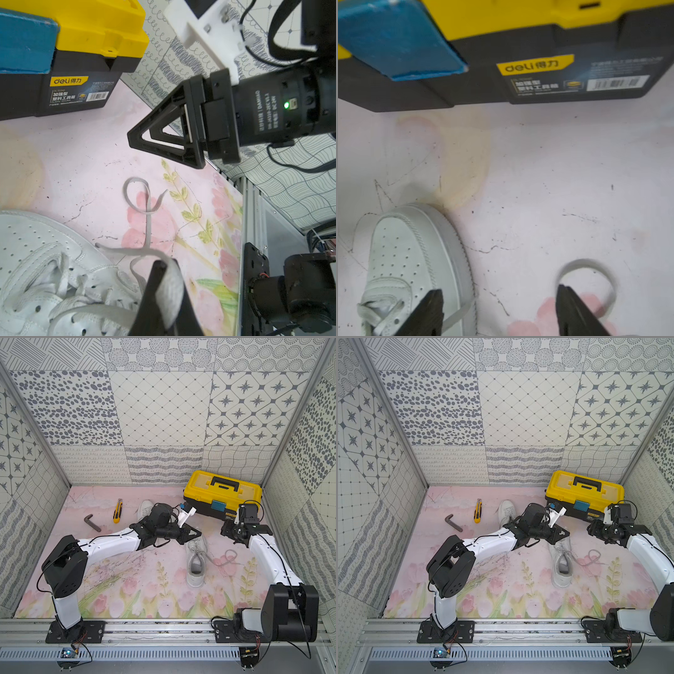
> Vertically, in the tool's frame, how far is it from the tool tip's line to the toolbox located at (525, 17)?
Up: 107 mm.
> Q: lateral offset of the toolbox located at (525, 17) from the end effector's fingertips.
Right: 11 mm.
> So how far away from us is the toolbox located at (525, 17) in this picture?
93 mm.
